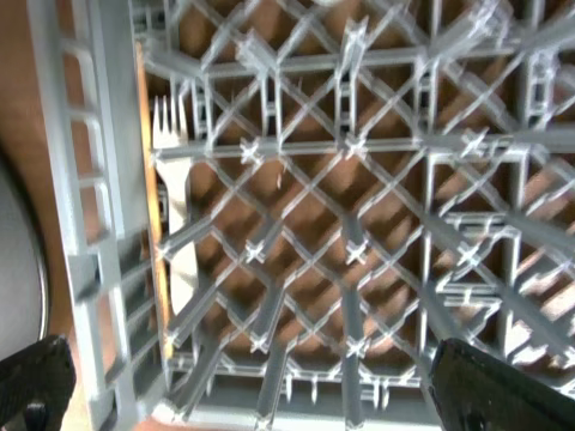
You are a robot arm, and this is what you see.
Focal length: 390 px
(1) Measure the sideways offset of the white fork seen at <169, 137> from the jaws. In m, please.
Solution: left 0.06 m
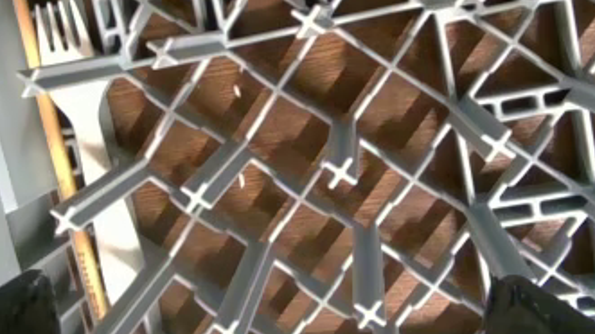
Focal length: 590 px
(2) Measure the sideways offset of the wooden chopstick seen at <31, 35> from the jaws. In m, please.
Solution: left 0.12 m
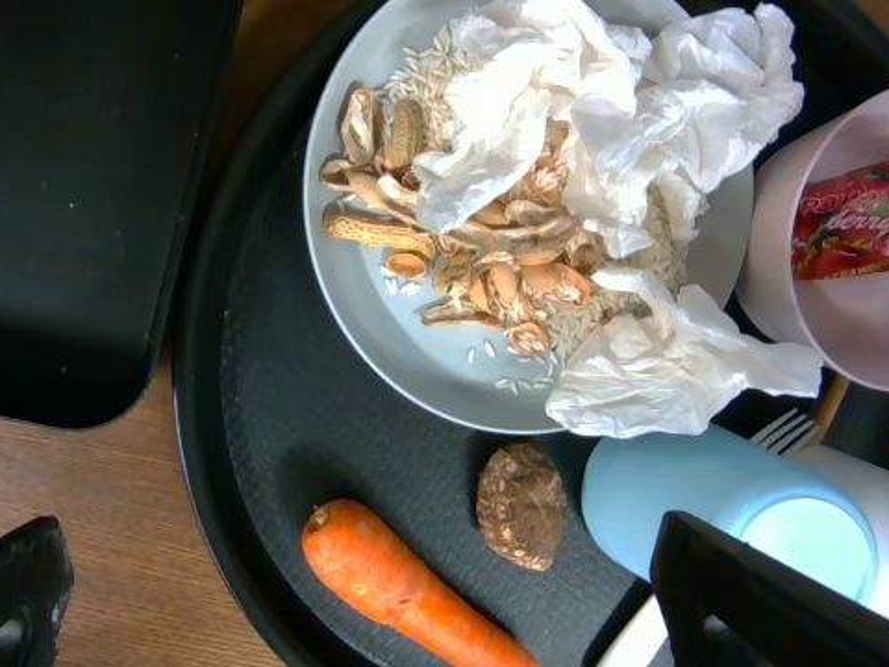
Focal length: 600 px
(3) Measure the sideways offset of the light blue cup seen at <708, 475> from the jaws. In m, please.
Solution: right 0.12 m
